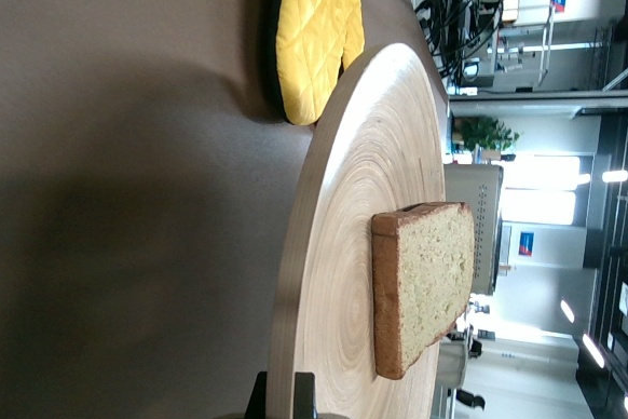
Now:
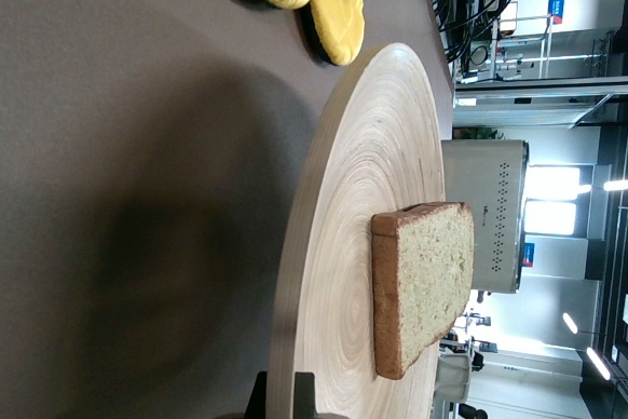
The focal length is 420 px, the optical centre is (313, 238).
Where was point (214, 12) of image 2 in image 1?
[258, 141]
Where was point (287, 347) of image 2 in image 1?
moved
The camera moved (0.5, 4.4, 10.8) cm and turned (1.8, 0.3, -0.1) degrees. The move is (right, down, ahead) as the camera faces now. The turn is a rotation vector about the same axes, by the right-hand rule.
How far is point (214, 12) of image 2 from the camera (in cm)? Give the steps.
Same point in image 1: (258, 141)
Lens distortion: small
Corrected for the turn = (258, 141) rotated by (-1.8, -0.3, 0.1) degrees = (256, 155)
Disparity in y = 155 - 12 = 143 px
Pixels from centre = 155 - 238 = -83 px
Depth = (focal length · move down - pixels from centre · move ahead) / disparity = (420 · 4.4 - (-83) · 10.8) / 143 = (1848 - (-896.4)) / 143 = 2744.4 / 143 = 19.2 cm
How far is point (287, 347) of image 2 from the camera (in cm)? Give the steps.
Same point in image 1: it moved, so can't triangulate
Depth by eye ≈ 12.5 cm
